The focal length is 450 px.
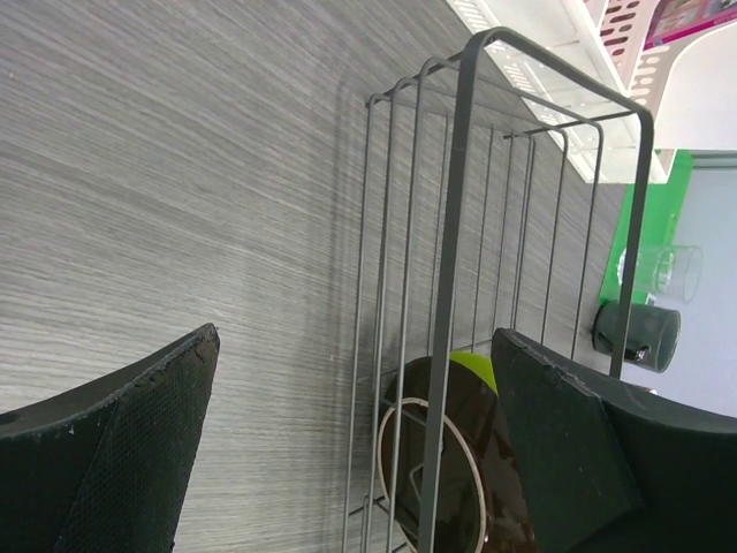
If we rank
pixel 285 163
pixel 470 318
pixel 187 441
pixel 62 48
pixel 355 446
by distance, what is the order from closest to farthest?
pixel 187 441, pixel 62 48, pixel 285 163, pixel 355 446, pixel 470 318

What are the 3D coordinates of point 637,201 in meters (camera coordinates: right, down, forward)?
(0.225, -0.065, 0.376)

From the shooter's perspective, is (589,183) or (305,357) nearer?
(305,357)

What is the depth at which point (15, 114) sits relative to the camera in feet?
0.611

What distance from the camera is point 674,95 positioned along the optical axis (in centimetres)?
47.8

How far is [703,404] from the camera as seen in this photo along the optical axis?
2.374 feet

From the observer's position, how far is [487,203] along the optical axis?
1.386ft

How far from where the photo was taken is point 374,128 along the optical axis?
0.317 m

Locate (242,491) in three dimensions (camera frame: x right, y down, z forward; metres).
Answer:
(-0.083, 0.138, 0.292)

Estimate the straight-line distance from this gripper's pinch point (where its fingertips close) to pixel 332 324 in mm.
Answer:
172

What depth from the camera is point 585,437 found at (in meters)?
0.089

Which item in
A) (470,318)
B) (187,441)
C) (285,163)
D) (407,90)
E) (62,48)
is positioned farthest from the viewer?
(470,318)

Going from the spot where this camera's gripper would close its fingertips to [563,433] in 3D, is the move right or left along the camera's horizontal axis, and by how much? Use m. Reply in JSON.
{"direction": "right", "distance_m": 0.046}

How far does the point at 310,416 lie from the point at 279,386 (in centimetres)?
3.9

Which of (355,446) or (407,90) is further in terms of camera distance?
(355,446)

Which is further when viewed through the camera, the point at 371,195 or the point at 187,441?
the point at 371,195

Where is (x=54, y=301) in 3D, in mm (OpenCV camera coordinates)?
(-145, 10, 206)

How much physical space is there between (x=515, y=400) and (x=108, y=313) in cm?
19.6

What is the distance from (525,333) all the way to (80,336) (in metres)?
0.437

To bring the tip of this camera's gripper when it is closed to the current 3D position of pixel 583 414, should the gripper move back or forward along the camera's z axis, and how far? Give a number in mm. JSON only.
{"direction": "back", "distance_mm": 60}

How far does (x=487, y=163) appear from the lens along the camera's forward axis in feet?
1.353

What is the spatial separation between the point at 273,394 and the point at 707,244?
82.7cm

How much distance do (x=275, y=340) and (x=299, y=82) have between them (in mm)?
160

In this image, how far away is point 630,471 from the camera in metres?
0.075

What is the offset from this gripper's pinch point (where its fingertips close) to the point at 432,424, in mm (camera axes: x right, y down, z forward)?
(36, 57, 84)

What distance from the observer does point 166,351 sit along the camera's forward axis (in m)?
0.117
